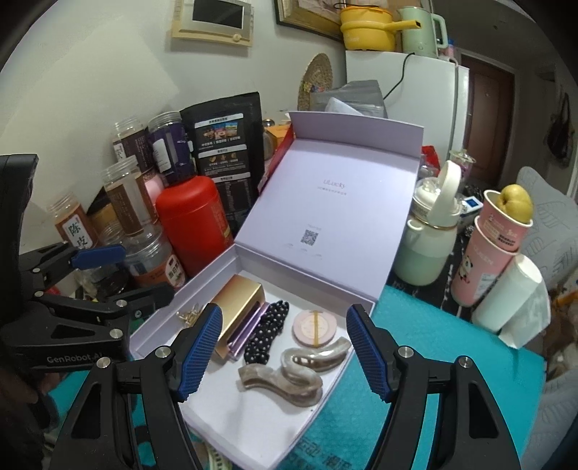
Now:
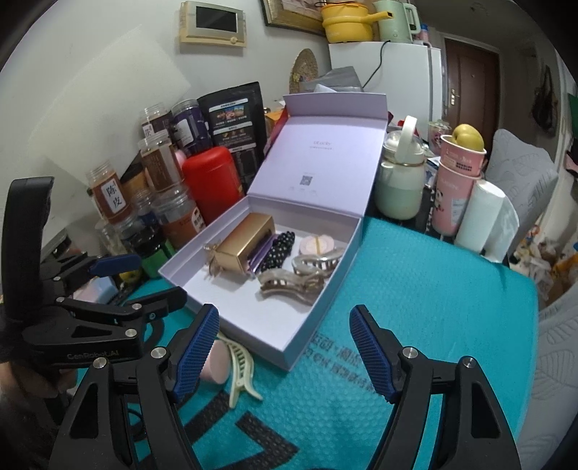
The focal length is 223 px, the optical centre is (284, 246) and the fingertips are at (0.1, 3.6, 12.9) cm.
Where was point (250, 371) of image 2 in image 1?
out of view
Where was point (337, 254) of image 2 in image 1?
[339, 347]
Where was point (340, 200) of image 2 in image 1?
[352, 273]
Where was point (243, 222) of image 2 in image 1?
[226, 287]
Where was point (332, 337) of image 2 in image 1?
[319, 441]
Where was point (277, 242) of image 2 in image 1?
[266, 320]
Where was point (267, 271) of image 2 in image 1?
[250, 367]
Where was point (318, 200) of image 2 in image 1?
[322, 270]
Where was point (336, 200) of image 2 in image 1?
[346, 273]
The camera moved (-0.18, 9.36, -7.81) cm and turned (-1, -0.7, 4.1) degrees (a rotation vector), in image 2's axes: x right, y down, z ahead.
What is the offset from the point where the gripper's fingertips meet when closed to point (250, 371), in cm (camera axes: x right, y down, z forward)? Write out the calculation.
Same point in image 1: out of view, so can't triangulate
Depth by eye ≈ 21.4 cm
Right of the camera ≈ -3.6 cm
Down from the camera ≈ 13.5 cm
From the fingertips = (right, down, depth) - fingertips = (-3.6, 13.5, 21.4) - (0.1, 3.6, 12.9) = (-3.7, 9.9, 8.5) cm
If I closed now, would that point be between the fingertips? no
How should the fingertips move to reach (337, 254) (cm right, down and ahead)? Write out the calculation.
Same point in image 1: (339, 347)
Lens distortion: too large to triangulate
Depth by eye ≈ 29.5 cm
Right of the camera ≈ 7.2 cm
Down from the camera ≈ 1.1 cm
From the fingertips = (right, down, depth) - fingertips = (7.2, 1.1, 29.5) - (0.1, 3.6, 12.9) = (7.1, -2.5, 16.6) cm
If I closed now, would that point be between the fingertips? no
